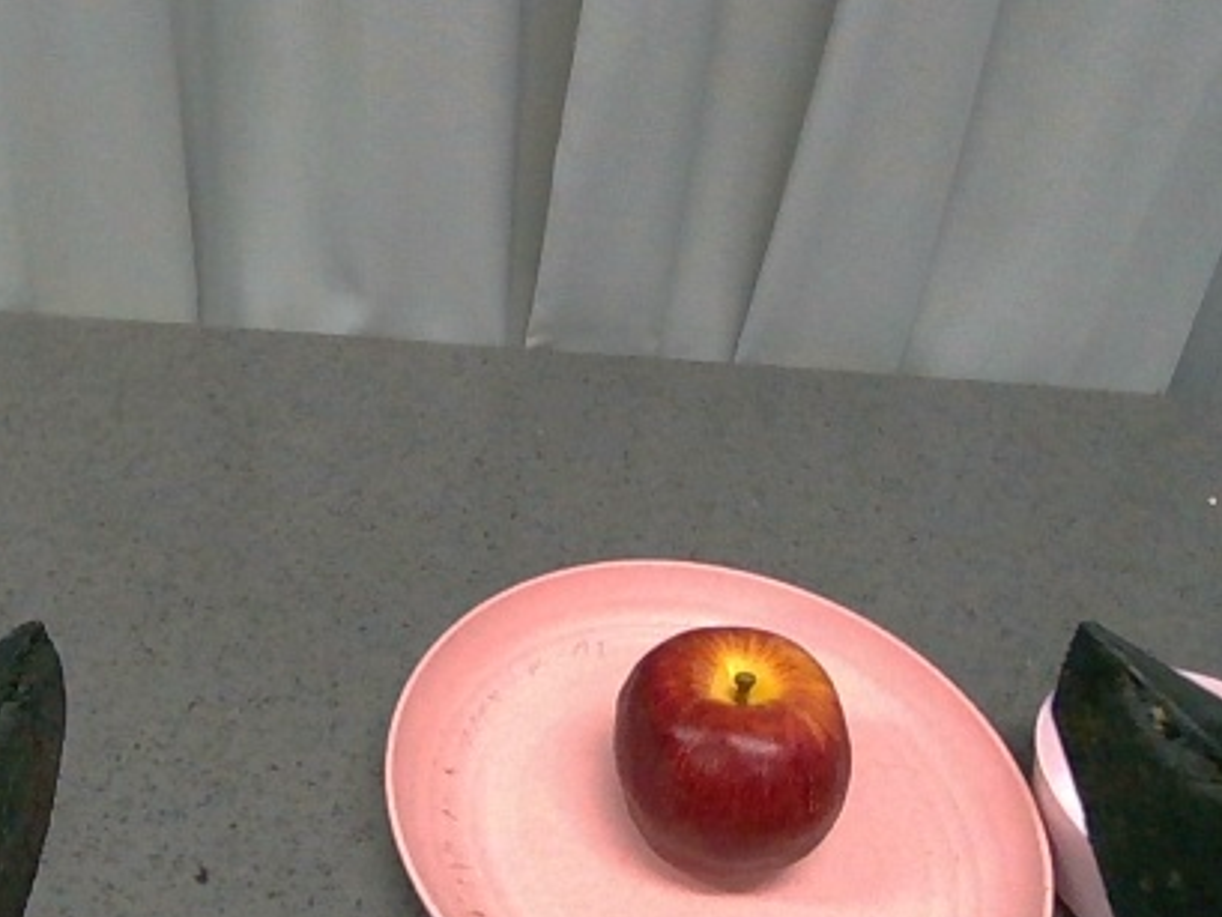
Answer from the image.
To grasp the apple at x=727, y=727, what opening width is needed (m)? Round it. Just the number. 0.07
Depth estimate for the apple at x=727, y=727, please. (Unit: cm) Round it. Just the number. 37
